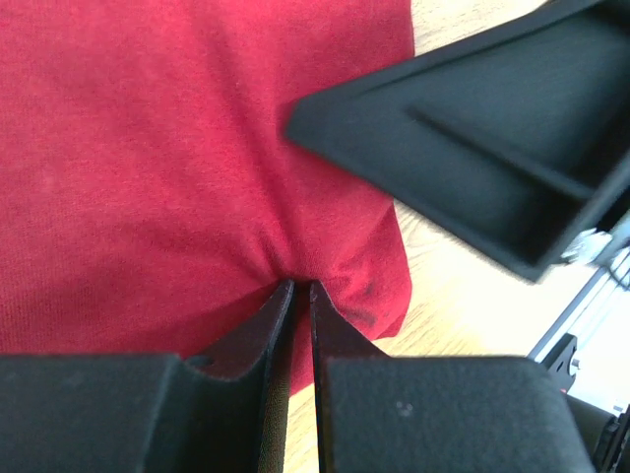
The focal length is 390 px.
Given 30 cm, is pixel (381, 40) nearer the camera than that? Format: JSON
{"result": true}
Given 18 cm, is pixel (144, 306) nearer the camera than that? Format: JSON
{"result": true}
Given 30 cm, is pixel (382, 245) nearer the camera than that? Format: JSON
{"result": true}
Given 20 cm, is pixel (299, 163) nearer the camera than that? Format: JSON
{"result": true}
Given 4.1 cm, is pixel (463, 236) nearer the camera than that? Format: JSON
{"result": false}
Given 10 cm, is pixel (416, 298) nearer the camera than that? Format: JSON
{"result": false}
